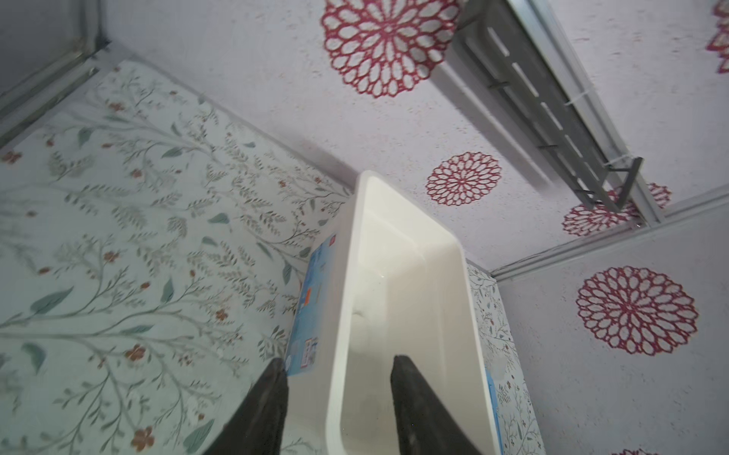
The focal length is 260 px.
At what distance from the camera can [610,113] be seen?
469 millimetres

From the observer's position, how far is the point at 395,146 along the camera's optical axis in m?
0.568

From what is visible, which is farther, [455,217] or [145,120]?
[455,217]

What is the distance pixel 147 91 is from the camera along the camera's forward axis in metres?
0.411

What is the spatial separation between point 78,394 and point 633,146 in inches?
36.51

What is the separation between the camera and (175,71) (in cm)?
46.5

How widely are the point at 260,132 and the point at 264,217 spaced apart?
0.620 ft

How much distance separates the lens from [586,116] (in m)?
0.440

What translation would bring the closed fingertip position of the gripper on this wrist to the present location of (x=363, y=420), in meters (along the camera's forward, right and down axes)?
(0.295, 0.033, 0.228)

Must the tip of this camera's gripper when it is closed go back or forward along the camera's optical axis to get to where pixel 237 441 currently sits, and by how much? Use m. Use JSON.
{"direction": "back", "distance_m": 0.041}

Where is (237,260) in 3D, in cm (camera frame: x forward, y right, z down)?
(38.1, -15.6, 4.8)

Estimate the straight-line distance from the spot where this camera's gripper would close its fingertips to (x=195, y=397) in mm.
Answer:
282

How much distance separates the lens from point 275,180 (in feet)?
1.611

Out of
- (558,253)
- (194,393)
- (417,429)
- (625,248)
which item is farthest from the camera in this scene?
(558,253)

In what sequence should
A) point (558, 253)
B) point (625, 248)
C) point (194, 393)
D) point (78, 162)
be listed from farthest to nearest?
point (558, 253), point (625, 248), point (78, 162), point (194, 393)

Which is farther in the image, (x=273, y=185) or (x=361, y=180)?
(x=273, y=185)

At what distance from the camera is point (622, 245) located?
0.713 m

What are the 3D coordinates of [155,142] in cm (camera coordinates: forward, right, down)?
(38.2, -28.0, -11.7)

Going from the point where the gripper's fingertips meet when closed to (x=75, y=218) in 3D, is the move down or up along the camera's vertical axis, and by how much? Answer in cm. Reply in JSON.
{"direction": "up", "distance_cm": 5.8}

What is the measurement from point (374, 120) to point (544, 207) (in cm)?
52.9

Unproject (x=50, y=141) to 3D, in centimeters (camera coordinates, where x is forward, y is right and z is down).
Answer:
(30.6, -35.1, -9.5)

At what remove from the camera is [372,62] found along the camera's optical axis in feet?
1.449

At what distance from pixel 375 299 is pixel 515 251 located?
0.617m

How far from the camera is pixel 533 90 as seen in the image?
39.1 cm

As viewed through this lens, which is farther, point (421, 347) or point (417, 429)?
point (421, 347)

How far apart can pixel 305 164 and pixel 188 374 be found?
404mm

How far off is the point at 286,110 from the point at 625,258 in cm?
95.7
